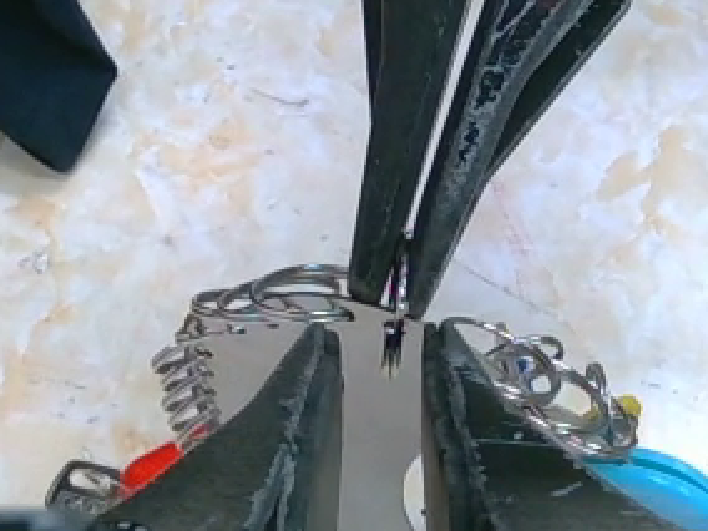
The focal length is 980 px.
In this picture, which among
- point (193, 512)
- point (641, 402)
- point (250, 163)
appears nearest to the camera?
point (193, 512)

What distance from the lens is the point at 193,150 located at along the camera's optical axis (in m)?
0.408

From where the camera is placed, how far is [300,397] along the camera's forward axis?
0.375 feet

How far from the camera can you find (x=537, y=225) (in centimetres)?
37.6

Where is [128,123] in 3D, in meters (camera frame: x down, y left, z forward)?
(-0.061, 0.097, 0.420)

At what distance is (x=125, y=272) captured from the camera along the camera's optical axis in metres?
0.376

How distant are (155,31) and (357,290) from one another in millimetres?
333

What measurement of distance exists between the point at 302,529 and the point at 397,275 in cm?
6.7

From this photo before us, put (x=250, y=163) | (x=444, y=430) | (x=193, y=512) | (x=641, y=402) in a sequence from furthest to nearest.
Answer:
(x=250, y=163), (x=641, y=402), (x=444, y=430), (x=193, y=512)

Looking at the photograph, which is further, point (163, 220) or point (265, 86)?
point (265, 86)

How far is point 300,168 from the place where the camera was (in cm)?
39.9

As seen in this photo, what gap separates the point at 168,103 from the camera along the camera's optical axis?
16.70 inches

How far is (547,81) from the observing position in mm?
171

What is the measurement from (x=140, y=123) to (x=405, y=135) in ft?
0.982

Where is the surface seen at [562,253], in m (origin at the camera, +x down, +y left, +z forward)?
(-0.005, -0.079, 0.368)

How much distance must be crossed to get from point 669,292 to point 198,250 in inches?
7.03

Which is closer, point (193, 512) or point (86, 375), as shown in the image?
point (193, 512)

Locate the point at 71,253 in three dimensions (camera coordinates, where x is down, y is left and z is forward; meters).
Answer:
(-0.005, 0.110, 0.383)

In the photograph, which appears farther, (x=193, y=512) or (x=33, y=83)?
(x=33, y=83)

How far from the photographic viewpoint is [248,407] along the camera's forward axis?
11.1 centimetres

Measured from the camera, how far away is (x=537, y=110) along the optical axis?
17.2 centimetres

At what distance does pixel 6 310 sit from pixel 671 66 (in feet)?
0.958

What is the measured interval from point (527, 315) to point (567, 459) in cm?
26.1
